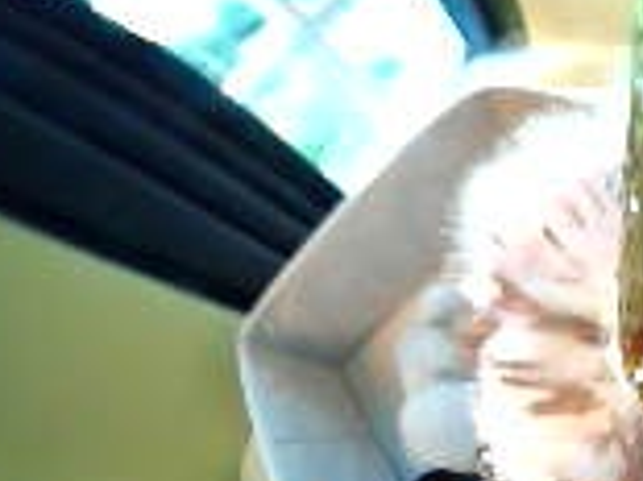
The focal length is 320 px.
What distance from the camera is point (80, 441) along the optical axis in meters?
0.334

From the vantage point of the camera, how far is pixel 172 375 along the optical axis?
0.433 m

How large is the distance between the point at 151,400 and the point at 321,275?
32.9 cm

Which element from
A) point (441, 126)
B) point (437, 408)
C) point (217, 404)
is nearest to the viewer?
point (437, 408)

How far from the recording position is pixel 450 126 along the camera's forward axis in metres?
0.332

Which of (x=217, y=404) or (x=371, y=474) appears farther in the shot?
(x=217, y=404)

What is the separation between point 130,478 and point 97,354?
8.64 inches

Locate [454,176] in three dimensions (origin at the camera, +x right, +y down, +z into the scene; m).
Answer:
(0.151, -0.077, 0.354)

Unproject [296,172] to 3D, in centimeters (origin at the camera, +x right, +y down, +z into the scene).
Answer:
(-4.8, -13.5, 62.9)

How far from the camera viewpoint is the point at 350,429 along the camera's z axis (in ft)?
1.083

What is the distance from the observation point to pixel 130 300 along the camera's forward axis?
0.402 m

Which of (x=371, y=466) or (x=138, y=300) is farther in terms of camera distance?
(x=138, y=300)

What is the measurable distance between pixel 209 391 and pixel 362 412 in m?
0.262

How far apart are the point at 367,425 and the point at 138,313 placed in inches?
13.57

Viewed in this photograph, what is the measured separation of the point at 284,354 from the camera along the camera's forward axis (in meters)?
0.375

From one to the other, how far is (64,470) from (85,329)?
0.225 m

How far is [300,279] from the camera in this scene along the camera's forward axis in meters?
0.348

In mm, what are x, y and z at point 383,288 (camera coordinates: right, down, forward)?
(76, 57, 386)

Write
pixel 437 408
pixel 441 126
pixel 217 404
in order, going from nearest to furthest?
pixel 437 408
pixel 441 126
pixel 217 404

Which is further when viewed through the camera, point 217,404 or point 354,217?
point 217,404

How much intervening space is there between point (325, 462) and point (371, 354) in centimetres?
16.6

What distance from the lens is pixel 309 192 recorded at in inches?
25.63

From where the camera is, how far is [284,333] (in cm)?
36.8
